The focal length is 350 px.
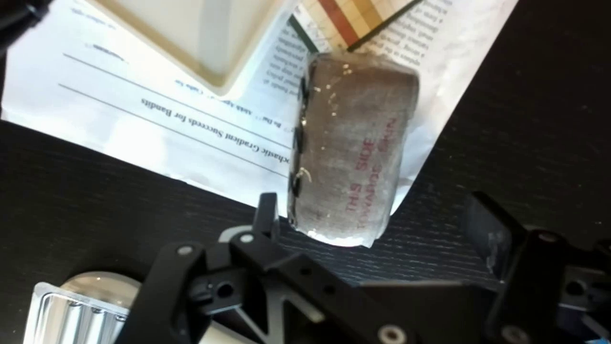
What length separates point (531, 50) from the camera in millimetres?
171

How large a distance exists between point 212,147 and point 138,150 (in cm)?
4.1

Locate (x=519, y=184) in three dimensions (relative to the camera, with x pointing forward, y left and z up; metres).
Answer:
(0.198, -0.119, -0.007)

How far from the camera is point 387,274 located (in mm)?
222

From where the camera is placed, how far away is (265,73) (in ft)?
0.570

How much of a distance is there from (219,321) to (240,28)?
7.21 inches

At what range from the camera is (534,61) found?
0.173 m

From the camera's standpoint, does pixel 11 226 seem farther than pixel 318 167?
Yes

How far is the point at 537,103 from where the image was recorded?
181 mm

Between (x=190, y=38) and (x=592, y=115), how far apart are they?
8.03 inches

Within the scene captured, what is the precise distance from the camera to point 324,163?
145 millimetres

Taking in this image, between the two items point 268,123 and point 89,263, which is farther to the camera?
point 89,263

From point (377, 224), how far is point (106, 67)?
15.4cm

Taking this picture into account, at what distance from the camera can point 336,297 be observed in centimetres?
8.3

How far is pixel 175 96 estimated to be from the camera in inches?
7.09

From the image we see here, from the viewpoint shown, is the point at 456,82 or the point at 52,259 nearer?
the point at 456,82

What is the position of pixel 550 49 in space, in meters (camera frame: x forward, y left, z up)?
(0.171, -0.118, 0.060)

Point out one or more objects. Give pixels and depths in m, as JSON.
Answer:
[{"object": "printed paper", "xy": [224, 162], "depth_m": 0.193}, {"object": "grey-brown cylinder", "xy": [352, 148], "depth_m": 0.140}, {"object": "bench", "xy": [535, 128], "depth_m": 0.186}, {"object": "striped card", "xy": [341, 21], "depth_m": 0.163}, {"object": "white tray", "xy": [258, 53], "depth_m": 0.170}]
